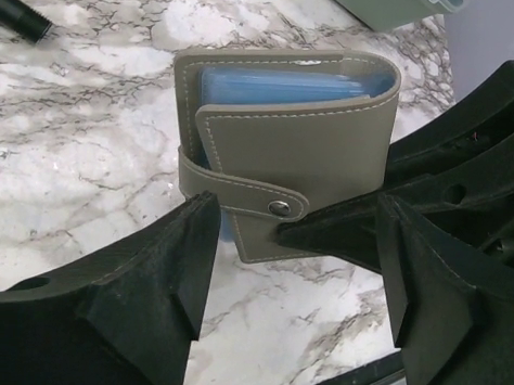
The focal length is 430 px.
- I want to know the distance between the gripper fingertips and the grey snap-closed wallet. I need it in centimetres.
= 1.9
